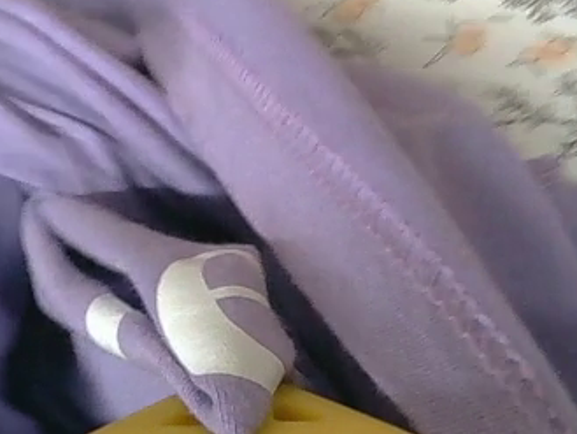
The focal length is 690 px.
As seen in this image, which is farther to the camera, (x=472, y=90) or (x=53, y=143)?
(x=472, y=90)

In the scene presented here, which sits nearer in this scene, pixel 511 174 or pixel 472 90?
pixel 511 174

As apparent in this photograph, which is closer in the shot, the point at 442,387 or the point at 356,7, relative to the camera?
the point at 442,387

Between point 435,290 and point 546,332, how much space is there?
7.1 cm

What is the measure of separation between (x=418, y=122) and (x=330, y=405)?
134mm

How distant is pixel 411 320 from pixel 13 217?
106mm

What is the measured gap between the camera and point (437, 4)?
257 mm

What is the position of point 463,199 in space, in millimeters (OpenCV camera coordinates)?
(47, -5, 191)

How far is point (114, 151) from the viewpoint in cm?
16.3

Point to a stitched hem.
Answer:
[365, 188]

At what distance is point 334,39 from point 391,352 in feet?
0.560

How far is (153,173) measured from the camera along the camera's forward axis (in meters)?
0.159

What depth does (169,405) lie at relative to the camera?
84mm

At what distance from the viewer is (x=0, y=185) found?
169 millimetres

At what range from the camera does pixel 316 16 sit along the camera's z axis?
0.881ft

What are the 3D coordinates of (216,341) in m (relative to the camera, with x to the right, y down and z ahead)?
(-0.009, 0.015, 0.087)

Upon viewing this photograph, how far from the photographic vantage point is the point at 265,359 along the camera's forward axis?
0.285 feet

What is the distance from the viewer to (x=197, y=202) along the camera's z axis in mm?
155
